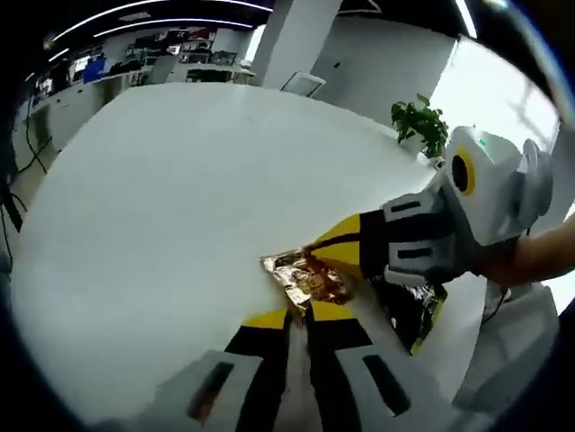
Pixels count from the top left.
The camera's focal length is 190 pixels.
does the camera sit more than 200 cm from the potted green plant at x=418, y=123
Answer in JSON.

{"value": false}

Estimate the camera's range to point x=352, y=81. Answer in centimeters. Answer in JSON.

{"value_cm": 239.1}

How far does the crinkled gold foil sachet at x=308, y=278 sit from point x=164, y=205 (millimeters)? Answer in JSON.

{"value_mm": 153}

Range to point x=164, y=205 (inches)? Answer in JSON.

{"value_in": 6.2}

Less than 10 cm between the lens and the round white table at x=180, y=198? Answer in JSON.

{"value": false}

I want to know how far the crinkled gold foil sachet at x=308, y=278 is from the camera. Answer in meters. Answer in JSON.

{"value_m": 0.149}

